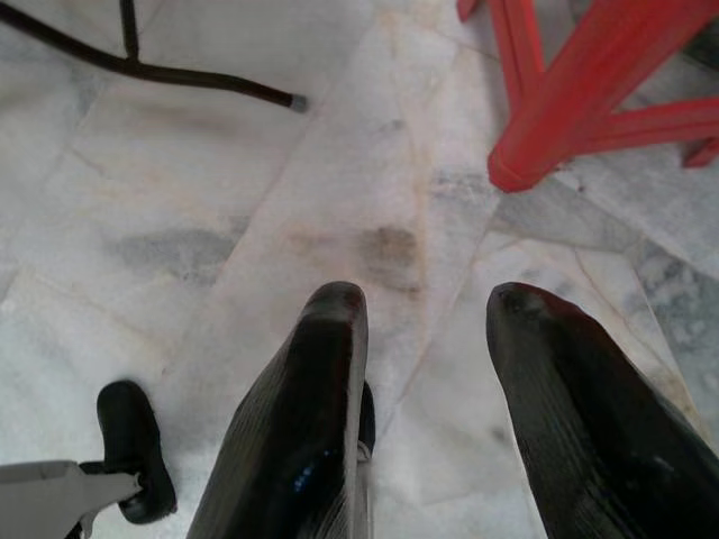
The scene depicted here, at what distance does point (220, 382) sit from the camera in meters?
0.651

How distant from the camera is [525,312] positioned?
82 millimetres

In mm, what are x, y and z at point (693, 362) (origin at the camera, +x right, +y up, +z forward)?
(486, -140, 668)

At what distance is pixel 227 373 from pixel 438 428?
1.020 feet

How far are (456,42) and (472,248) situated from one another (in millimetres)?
340

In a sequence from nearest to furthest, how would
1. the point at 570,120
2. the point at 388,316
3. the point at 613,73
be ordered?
1. the point at 613,73
2. the point at 570,120
3. the point at 388,316

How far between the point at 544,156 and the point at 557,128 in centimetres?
5.8

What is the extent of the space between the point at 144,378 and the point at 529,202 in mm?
627

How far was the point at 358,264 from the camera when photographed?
0.678 metres

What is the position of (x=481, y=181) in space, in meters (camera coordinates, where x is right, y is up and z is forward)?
(0.182, 0.130, 0.696)

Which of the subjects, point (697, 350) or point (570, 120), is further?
point (697, 350)

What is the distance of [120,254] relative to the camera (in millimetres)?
683

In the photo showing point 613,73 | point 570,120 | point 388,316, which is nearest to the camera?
point 613,73

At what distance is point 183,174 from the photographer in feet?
2.301

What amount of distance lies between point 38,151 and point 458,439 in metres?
0.779

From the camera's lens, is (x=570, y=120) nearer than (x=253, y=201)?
Yes

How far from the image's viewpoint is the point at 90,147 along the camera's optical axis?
712mm

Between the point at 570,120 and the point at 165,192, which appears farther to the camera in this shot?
the point at 165,192

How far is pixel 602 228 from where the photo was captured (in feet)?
2.261

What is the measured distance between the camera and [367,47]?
0.732m

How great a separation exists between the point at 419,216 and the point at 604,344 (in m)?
0.627

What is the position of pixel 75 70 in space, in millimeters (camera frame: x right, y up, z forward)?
(-466, 320, 735)

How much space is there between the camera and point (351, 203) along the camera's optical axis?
692 millimetres
